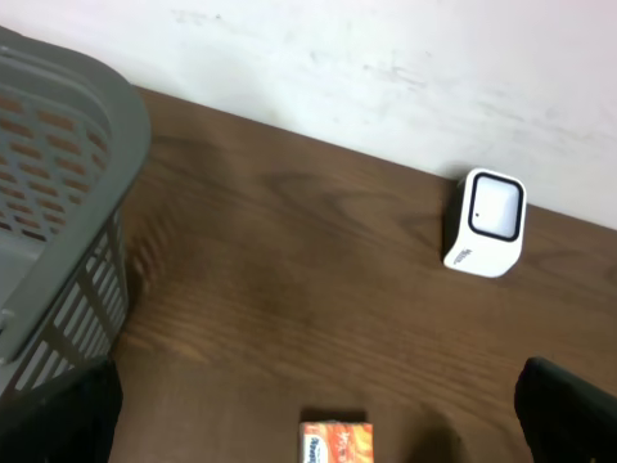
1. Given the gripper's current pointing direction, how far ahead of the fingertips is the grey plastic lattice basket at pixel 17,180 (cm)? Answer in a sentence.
Along the tool axis, the grey plastic lattice basket at pixel 17,180 sits beyond the tool tip by 27.2 cm.
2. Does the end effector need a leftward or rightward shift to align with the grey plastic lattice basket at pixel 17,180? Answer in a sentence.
For alignment with the grey plastic lattice basket at pixel 17,180, the direction of travel is left.
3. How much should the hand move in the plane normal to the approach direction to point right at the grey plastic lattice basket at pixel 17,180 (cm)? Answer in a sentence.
To center the grey plastic lattice basket at pixel 17,180 on the tool axis, the gripper moves 26.0 cm left and 4.6 cm down.
